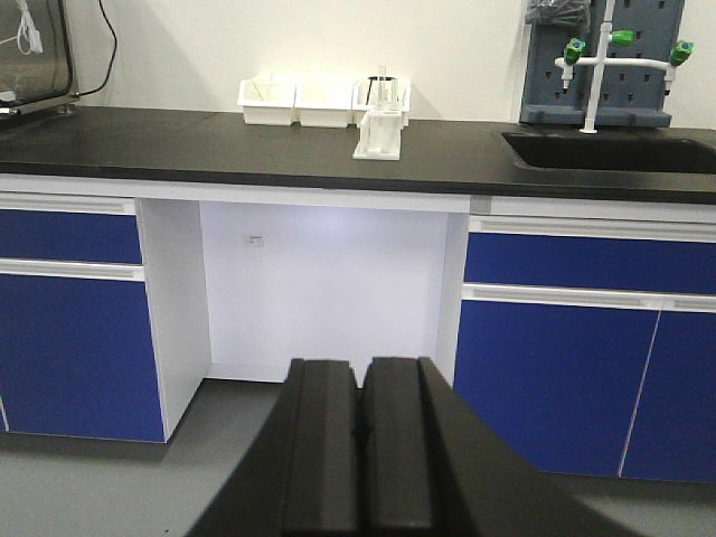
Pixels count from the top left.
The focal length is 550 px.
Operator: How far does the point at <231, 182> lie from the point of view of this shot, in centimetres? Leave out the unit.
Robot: 106.0
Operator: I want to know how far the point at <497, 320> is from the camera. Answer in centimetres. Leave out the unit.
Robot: 113.3
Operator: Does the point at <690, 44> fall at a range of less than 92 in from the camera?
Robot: yes
